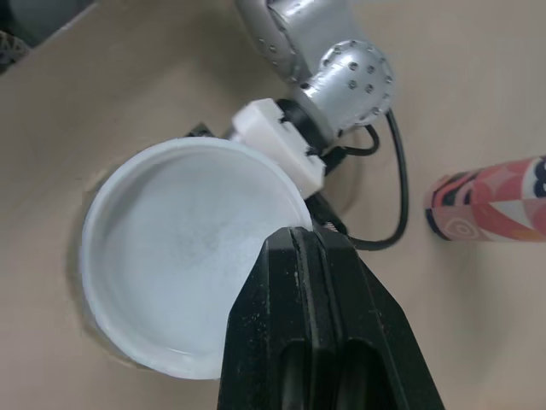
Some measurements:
is the surface at column 242, row 218 behind the surface at column 345, row 87 depth-wise
Return a boolean. false
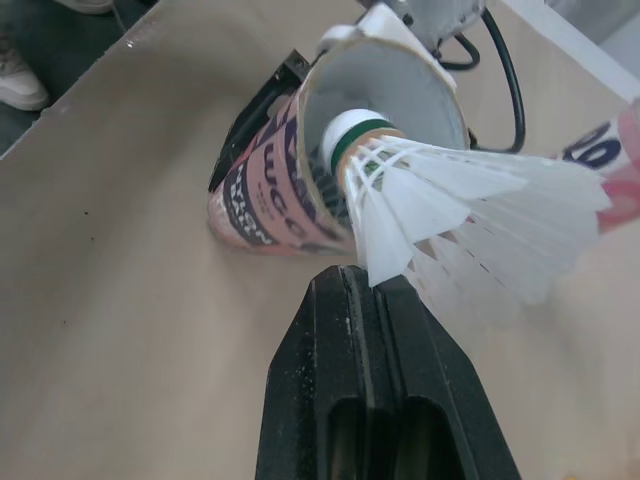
is the surface at column 317, row 72 behind the surface at column 265, row 220 depth-wise
Return a boolean. false
